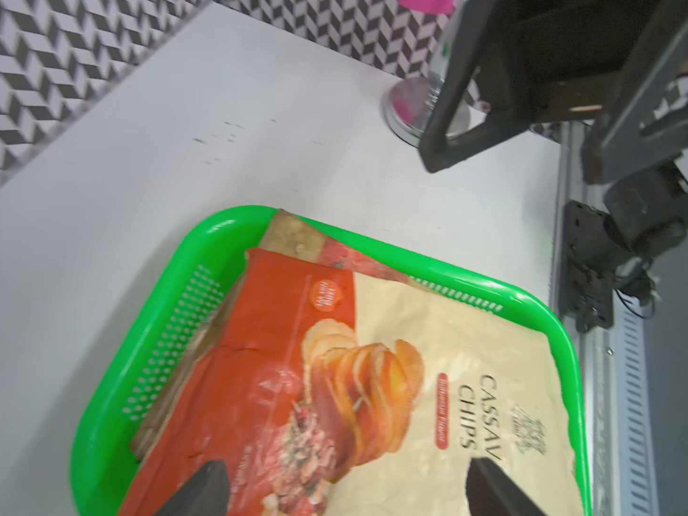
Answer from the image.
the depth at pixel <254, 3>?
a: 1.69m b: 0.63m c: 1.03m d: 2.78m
b
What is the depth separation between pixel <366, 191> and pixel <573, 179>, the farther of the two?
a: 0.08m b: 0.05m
a
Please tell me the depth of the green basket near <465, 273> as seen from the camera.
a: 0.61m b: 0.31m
b
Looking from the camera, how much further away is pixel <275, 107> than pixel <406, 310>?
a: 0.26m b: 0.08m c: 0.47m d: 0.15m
a
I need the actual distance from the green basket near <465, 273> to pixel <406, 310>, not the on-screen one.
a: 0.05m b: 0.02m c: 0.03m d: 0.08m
d
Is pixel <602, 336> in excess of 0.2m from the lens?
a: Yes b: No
a
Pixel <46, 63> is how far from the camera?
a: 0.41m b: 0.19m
a
